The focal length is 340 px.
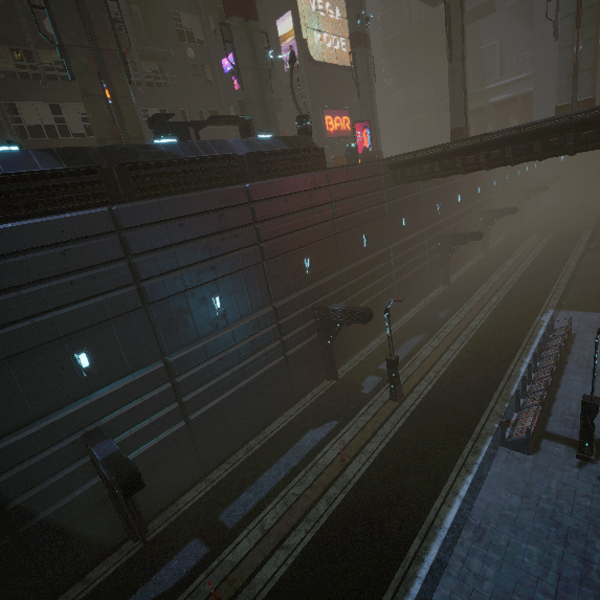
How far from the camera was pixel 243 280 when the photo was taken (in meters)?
15.8

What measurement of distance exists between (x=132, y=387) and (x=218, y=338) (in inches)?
154

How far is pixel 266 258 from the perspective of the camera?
648 inches

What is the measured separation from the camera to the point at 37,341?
1014 centimetres

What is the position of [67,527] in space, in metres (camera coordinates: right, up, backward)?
(-7.95, -7.76, -11.27)

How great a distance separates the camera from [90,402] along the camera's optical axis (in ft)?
37.1

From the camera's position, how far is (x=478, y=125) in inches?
1690

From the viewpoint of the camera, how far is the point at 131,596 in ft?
35.2

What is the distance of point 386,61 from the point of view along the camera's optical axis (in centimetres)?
5620

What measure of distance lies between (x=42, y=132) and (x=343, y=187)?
1746 centimetres

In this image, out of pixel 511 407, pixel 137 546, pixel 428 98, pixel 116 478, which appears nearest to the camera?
pixel 116 478

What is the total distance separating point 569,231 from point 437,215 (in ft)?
75.3

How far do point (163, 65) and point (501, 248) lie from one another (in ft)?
128

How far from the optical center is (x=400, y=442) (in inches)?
581

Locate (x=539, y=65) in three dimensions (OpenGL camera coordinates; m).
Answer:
(24.73, 24.20, -35.16)

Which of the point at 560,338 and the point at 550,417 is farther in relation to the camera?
the point at 560,338

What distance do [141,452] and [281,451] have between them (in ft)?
19.8

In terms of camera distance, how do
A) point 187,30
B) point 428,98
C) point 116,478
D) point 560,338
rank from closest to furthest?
point 116,478 < point 560,338 < point 187,30 < point 428,98

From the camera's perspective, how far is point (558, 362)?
55.5 feet

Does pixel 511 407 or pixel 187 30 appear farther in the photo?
pixel 187 30

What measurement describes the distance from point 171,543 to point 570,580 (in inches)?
492

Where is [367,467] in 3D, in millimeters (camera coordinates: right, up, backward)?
(2756, -6918, -13815)

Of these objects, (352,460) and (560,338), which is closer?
(352,460)
